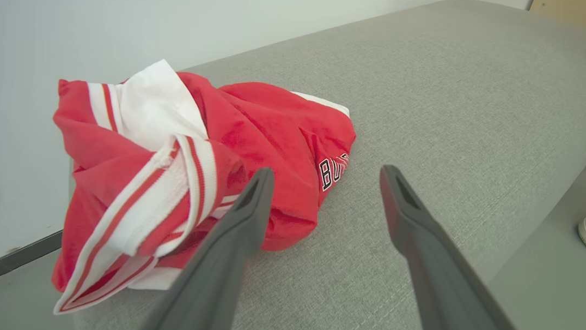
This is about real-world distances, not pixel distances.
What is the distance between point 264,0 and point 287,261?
0.607 meters

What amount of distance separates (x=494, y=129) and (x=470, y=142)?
0.041 meters

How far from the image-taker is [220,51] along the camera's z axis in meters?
0.622

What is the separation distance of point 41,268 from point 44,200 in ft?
0.596

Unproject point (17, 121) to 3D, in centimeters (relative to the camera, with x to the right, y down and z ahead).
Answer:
(-47.1, -7.3, 47.8)

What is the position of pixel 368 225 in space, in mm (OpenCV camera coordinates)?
(64, 50, 218)

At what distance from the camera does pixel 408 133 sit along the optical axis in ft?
0.972

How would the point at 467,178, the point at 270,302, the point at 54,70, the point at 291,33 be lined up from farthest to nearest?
1. the point at 291,33
2. the point at 54,70
3. the point at 467,178
4. the point at 270,302

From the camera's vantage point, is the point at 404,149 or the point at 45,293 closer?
the point at 404,149

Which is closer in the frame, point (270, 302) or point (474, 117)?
point (270, 302)

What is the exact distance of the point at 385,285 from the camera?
180 millimetres

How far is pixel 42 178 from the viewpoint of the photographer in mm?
538

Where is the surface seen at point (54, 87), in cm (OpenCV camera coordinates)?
(-40.9, -13.3, 48.7)

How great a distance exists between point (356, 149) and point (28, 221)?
26.62 inches

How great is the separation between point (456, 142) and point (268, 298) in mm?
247

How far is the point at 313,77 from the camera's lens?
1.343 ft

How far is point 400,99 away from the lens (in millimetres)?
349

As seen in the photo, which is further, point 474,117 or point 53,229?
point 53,229

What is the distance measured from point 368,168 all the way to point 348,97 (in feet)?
0.433

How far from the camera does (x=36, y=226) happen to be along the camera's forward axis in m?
0.568

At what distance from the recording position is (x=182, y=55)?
58.4 cm

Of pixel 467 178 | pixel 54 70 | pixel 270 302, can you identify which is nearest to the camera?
pixel 270 302

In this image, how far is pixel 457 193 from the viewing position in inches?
9.03
